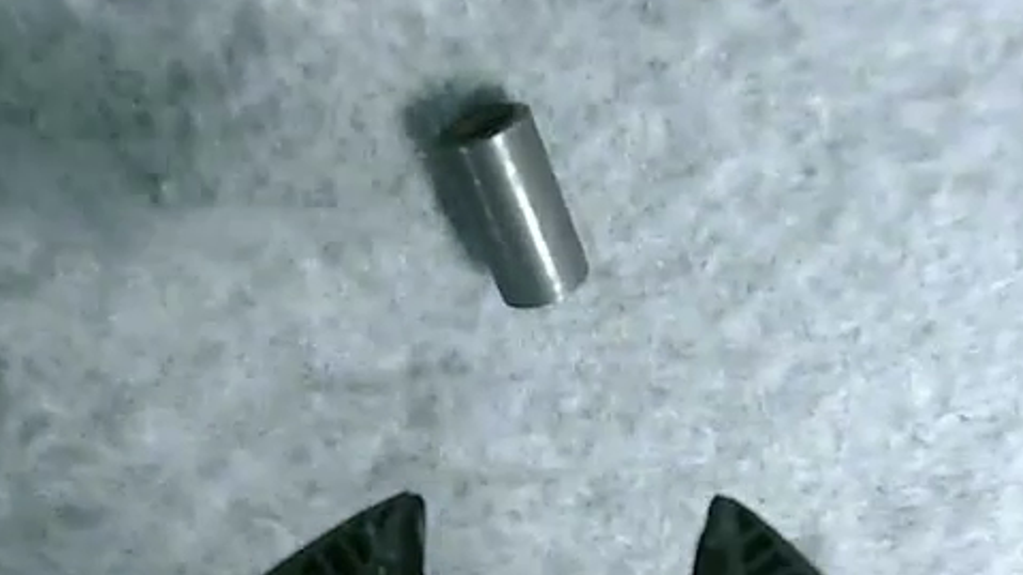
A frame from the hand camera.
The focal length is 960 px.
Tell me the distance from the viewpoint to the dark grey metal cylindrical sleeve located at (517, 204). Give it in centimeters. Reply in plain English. The camera is separated from the dark grey metal cylindrical sleeve located at (517, 204) by 16.7 centimeters.
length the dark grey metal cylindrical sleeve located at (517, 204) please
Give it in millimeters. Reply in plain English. The estimated length of the dark grey metal cylindrical sleeve located at (517, 204) is 37 millimeters.
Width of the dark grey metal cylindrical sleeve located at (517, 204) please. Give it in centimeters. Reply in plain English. A grasp on the dark grey metal cylindrical sleeve located at (517, 204) requires a jaw opening of about 1.5 centimeters.
